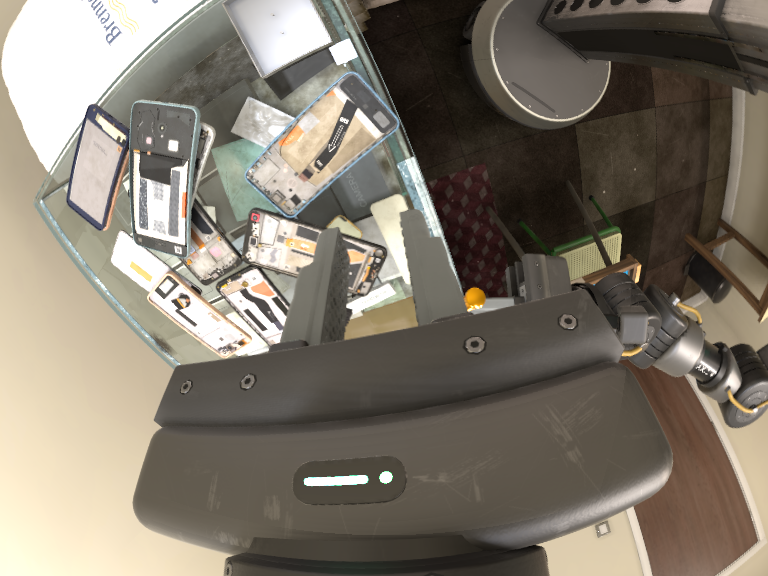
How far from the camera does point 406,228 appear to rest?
129 mm

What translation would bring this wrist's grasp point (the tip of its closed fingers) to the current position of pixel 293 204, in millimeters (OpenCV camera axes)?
(-89, -62, 160)

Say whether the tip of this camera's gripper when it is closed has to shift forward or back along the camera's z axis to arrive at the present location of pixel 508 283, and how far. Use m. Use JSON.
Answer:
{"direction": "forward", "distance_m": 0.142}

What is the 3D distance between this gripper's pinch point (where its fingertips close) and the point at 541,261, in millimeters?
179

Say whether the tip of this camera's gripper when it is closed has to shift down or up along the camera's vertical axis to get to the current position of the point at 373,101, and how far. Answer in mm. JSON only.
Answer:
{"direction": "up", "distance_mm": 141}

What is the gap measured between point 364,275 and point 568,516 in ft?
1.133

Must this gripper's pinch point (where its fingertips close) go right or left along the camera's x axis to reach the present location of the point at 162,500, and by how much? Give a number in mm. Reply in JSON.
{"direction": "left", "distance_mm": 40}

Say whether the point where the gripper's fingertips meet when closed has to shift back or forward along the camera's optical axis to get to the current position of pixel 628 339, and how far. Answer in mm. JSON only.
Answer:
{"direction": "forward", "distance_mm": 29}

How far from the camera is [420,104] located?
3.458 feet

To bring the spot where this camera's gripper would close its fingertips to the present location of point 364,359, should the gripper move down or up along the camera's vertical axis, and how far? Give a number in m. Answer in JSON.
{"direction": "down", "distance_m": 0.040}

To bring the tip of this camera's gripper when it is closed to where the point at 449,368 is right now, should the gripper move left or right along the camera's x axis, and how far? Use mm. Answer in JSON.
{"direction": "right", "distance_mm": 17}

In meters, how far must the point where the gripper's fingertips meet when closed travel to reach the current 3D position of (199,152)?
0.233

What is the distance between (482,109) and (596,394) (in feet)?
4.258

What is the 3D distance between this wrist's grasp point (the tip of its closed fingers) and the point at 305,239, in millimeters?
205

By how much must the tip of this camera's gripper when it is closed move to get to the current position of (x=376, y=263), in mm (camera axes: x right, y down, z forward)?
(-4, -3, 208)

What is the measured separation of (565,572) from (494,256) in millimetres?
1880

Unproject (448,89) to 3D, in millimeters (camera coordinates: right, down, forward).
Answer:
(245, -754, 1015)

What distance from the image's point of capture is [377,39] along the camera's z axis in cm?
88.9

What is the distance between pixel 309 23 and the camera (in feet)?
0.658

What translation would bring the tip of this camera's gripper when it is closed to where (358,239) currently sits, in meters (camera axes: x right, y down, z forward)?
(-0.023, -0.028, 0.188)
